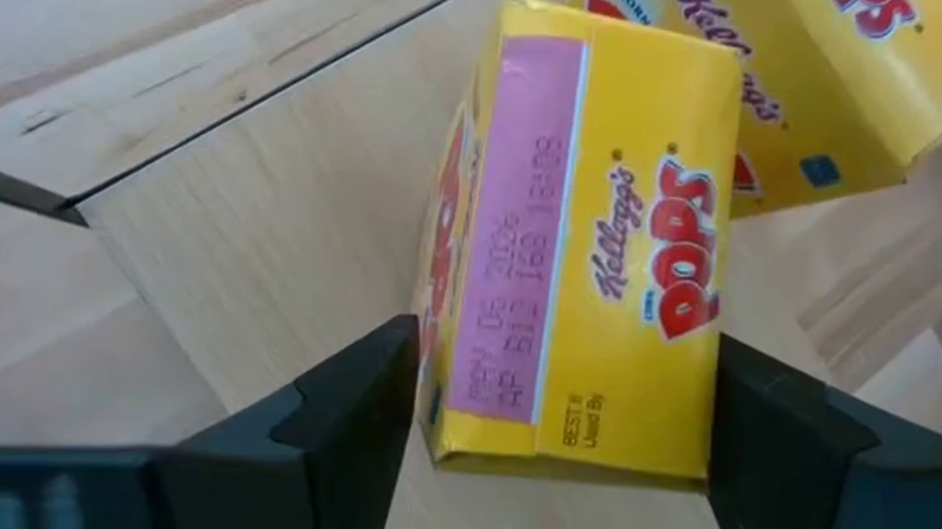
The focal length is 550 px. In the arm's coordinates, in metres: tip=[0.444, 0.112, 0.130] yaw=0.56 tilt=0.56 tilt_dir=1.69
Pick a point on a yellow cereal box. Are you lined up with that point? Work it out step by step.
Yellow cereal box: pixel (568, 285)
Going straight down, the gripper lands at: (548, 342)
Offset right in the image ≈ -0.007 m (as if seen from straight overhead; perspective puts the point's pixel right of the landing spot)
Offset up in the image ≈ 0.009 m
Image right, in the arm's axes = (cos(yaw), sin(yaw)) = (cos(0.56), sin(0.56)) = (0.847, 0.531)
Image up, in the arm's axes = (-sin(yaw), cos(yaw)) = (-0.531, 0.847)
Move = offset right × image right + offset up × image up = -0.007 × (0.847, 0.531) + 0.009 × (-0.531, 0.847) = (-0.011, 0.004) m
New position = tip + move = (0.444, 0.112) + (-0.011, 0.004) = (0.433, 0.116) m
Length of the move = √((-0.011)² + 0.004²) = 0.012 m
Lined up (within 0.02 m)? 0.012 < 0.02, so yes
